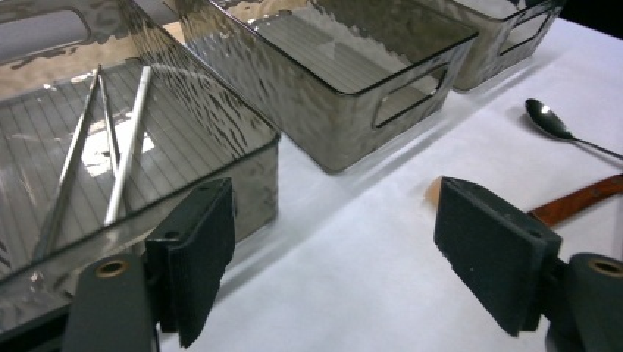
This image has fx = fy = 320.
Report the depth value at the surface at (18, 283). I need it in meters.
about 0.116 meters
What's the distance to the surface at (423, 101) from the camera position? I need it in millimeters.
about 267 millimeters
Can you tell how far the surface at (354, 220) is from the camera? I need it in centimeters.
about 22.5 centimeters
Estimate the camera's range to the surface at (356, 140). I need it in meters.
about 0.233 meters
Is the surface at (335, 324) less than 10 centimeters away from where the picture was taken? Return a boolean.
false
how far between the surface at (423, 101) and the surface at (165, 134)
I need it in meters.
about 0.219 meters
